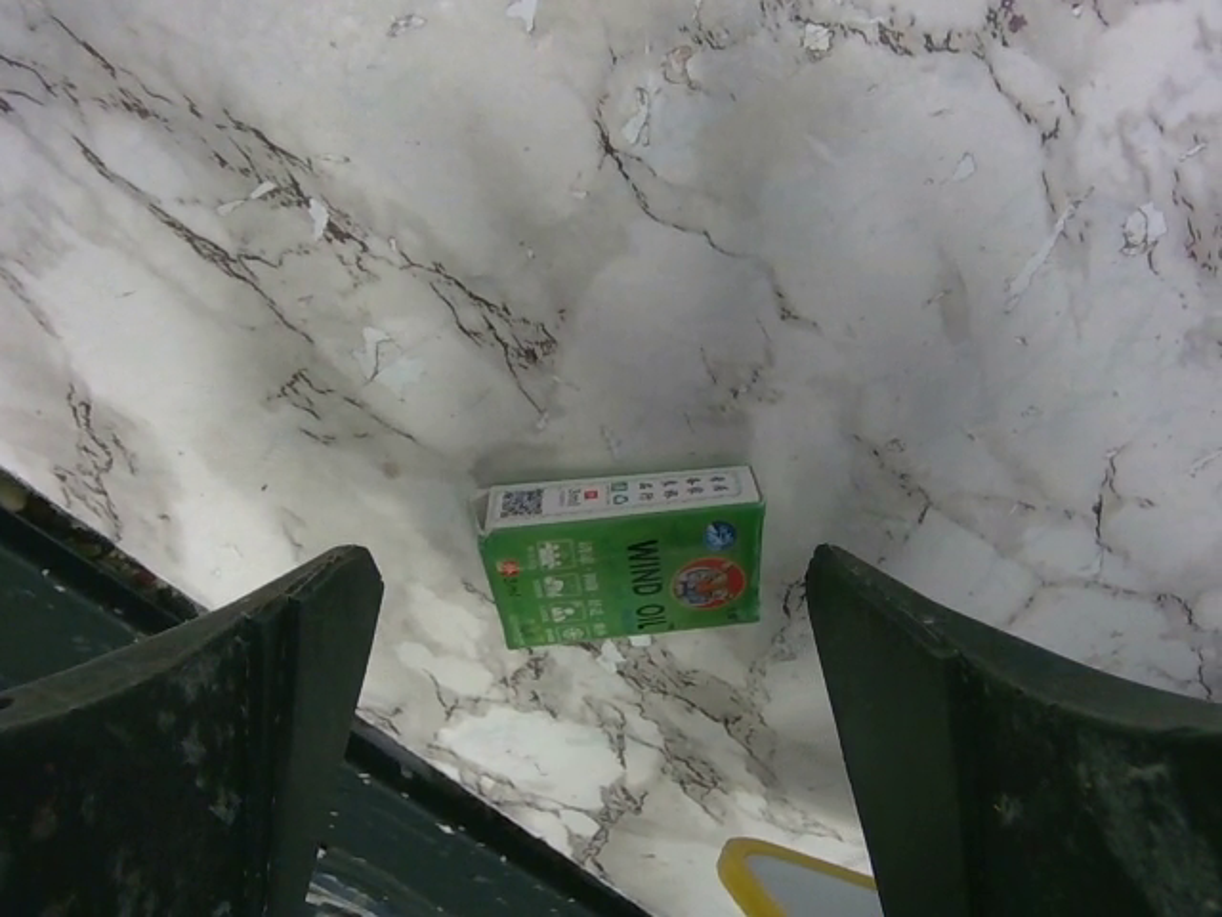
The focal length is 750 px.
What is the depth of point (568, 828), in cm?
24.5
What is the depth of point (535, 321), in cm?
14.1
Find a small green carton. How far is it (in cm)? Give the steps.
Position in the image: (596, 558)
Edges: (486, 568), (760, 546)
Span in the image = √((760 − 486)² + (568 − 546)²) = 275 px
Real span ≈ 5.5 cm
Distance from the camera = focal length × real span ÷ span in the image = 750 × 5.5 ÷ 275 = 15.0 cm
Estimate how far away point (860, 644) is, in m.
0.114
